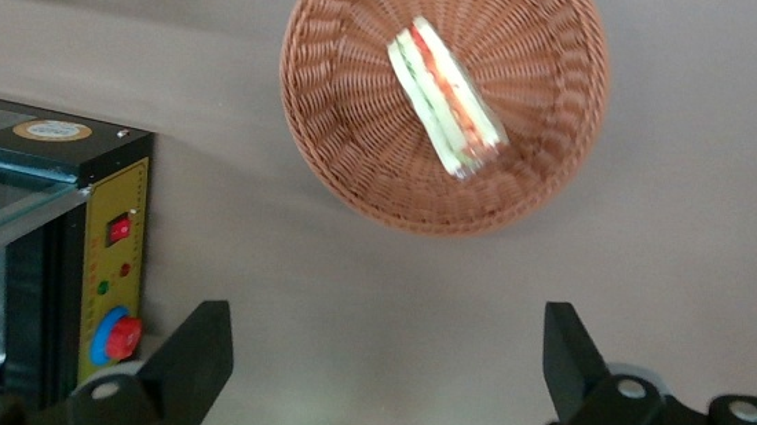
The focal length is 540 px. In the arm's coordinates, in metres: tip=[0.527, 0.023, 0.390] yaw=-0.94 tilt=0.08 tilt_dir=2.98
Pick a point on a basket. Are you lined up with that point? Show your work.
Basket: pixel (508, 7)
Where the gripper would land: (434, 126)
Gap right in the image: about 0.067 m
Gap up in the image: about 0.097 m
Image right, in the arm's axes = (cos(yaw), sin(yaw)) = (cos(-0.94), sin(-0.94)) = (0.590, -0.808)
Image up, in the arm's axes = (-sin(yaw), cos(yaw)) = (0.808, 0.590)
Move = gap right * image right + gap up * image up = 0.067 * (0.590, -0.808) + 0.097 * (0.808, 0.590) = (0.118, 0.003) m
Goal = tip + move = (0.527, 0.023) + (0.118, 0.003) = (0.645, 0.026) m
Length of the move = sqrt(0.118^2 + 0.003^2) = 0.118 m
Lined up (within 0.02 m)? 0.118 >= 0.02, so no
